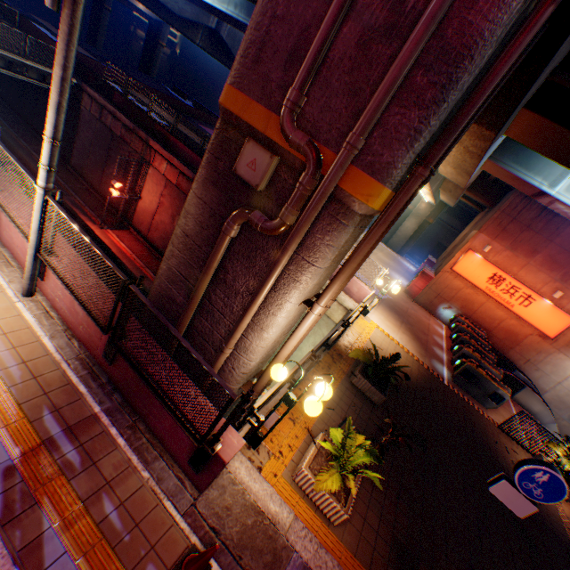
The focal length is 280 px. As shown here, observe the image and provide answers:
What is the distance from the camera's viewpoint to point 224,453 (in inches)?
163

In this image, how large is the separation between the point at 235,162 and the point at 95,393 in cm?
458

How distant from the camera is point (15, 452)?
377 centimetres

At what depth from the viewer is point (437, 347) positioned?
14969 mm

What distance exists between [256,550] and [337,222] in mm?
4987

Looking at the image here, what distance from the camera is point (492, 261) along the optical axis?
17484 mm

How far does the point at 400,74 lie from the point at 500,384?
13.2m

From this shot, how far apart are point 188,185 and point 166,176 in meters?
1.98

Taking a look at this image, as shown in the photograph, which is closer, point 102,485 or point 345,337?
point 102,485

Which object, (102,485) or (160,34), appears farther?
(160,34)

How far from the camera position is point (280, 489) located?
16.4 feet

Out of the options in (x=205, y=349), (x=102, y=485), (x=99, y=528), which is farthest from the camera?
(x=205, y=349)

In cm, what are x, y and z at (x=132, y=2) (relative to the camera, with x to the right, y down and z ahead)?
(-2025, -3749, 3778)

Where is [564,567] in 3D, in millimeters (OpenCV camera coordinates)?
(6957, 7046, 7102)

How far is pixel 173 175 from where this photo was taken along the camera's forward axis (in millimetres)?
17625

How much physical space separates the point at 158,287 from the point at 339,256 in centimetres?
407

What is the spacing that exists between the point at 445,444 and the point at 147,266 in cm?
1756

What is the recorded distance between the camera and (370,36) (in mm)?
3529

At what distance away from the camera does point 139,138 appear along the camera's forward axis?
1844cm

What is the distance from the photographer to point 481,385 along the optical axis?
39.4 ft

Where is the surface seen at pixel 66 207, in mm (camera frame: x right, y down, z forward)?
(-14732, -5191, 19203)

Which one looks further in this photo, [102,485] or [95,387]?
[95,387]

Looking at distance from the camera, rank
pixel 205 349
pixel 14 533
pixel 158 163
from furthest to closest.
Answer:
pixel 158 163, pixel 205 349, pixel 14 533
